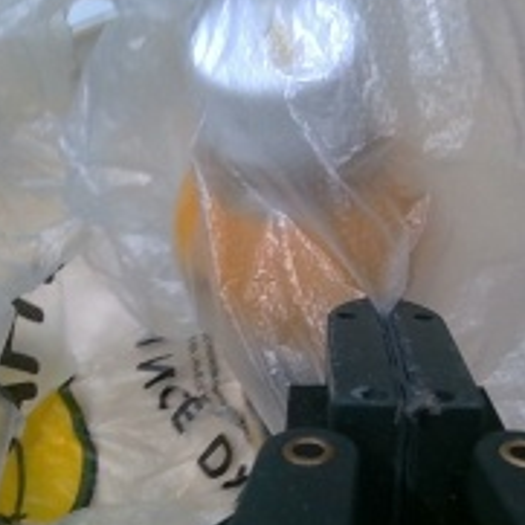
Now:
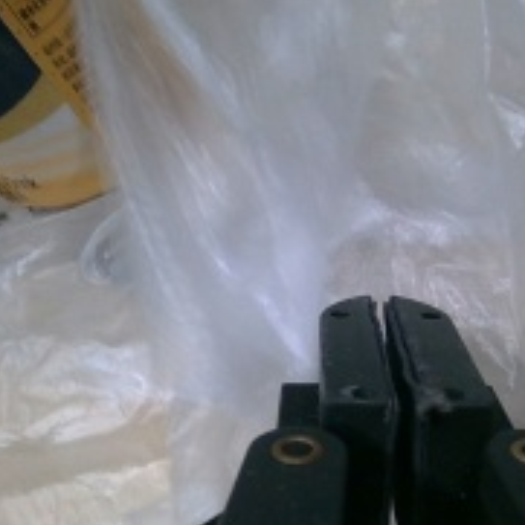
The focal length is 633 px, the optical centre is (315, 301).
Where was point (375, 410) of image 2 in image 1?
on the gripper
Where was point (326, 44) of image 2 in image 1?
hidden
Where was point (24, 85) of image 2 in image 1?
hidden
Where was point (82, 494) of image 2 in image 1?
out of view
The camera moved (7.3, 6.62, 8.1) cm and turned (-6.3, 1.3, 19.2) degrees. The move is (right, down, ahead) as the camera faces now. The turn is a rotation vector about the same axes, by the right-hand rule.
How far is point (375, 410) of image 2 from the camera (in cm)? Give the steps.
Match in image 1: it moves with the camera, so can't triangulate
Depth ≈ 7.4 cm
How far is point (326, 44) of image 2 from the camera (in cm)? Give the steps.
Match in image 1: hidden, so can't triangulate
Depth ≈ 14.2 cm
